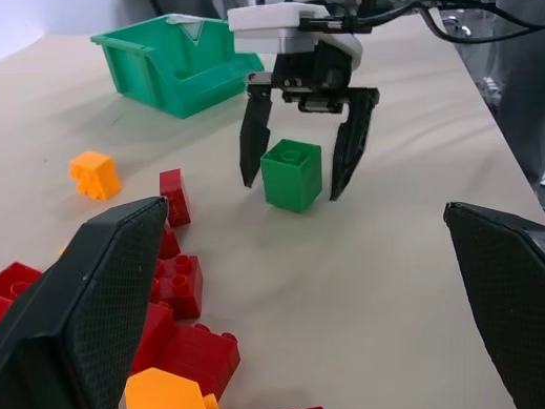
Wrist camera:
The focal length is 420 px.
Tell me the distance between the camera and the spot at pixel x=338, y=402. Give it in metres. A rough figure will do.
0.18 m
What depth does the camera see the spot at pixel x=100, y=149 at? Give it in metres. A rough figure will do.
0.42 m
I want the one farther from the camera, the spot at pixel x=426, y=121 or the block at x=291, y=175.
the spot at pixel x=426, y=121
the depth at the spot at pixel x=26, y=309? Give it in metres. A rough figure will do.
0.06 m
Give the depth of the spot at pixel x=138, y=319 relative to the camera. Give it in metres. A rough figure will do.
0.08 m
